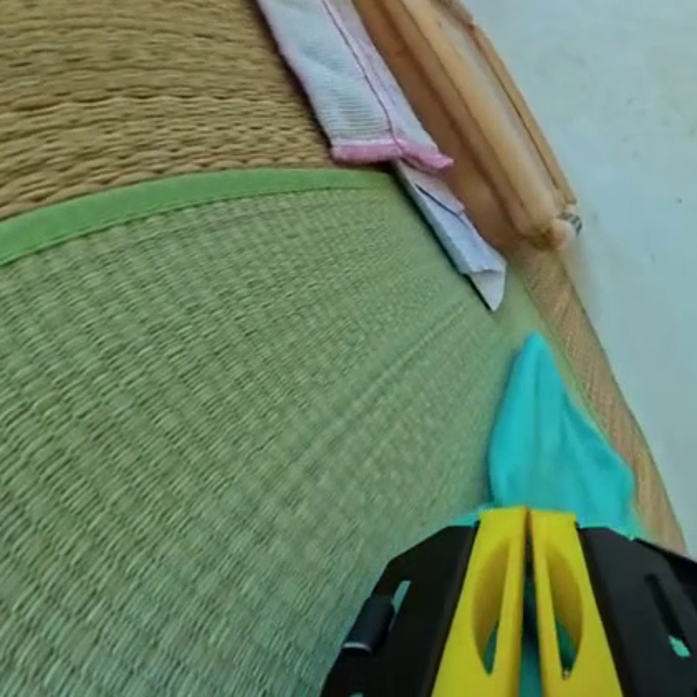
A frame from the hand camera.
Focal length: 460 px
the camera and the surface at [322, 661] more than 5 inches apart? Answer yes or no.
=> Yes.
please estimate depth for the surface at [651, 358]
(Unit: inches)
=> ~40.2 inches.
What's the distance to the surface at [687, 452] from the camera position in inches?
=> ~40.2 inches.
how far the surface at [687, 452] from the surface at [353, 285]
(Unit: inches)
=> ~45.9 inches.
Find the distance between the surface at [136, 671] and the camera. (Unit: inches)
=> ~5.0 inches.
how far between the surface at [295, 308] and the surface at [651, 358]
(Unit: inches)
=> ~41.9 inches.
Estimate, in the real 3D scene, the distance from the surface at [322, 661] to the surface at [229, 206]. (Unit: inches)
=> ~9.7 inches.
